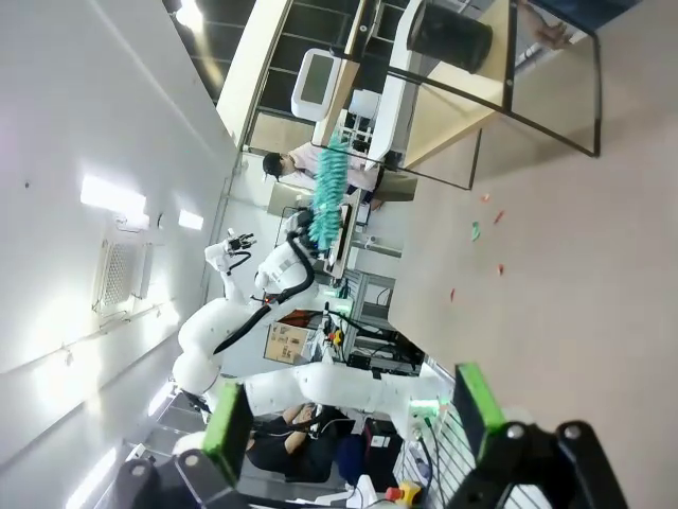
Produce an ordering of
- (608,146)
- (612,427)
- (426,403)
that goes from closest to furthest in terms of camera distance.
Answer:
1. (612,427)
2. (608,146)
3. (426,403)

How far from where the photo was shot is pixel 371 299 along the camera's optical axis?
7.964ft

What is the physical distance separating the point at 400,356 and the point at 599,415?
222.3 cm

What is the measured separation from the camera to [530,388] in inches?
21.23

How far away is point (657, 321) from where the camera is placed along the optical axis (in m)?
0.303

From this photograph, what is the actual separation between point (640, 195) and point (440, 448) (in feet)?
2.492

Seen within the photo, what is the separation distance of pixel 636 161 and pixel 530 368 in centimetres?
36.0

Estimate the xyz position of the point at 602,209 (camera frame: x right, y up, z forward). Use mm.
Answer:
(384, 81, 452)

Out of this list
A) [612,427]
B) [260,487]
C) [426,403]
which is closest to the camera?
[612,427]

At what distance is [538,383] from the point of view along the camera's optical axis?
0.519 m

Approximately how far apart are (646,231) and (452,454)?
68.1cm

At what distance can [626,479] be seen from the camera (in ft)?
0.879

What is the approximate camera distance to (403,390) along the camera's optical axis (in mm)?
957

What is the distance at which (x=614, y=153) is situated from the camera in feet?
1.410

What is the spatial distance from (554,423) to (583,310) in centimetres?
16.2

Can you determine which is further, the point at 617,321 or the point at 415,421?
the point at 415,421

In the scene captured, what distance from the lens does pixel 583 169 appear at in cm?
51.8

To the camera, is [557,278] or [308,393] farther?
[308,393]

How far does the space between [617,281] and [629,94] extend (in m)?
0.270

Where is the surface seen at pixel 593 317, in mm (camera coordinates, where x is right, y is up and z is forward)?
(346, -68, 427)

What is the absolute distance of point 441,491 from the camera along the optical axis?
0.800m

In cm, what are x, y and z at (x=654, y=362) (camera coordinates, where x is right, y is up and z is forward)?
(33.6, -10.0, 29.3)

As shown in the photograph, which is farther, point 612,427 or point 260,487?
point 260,487
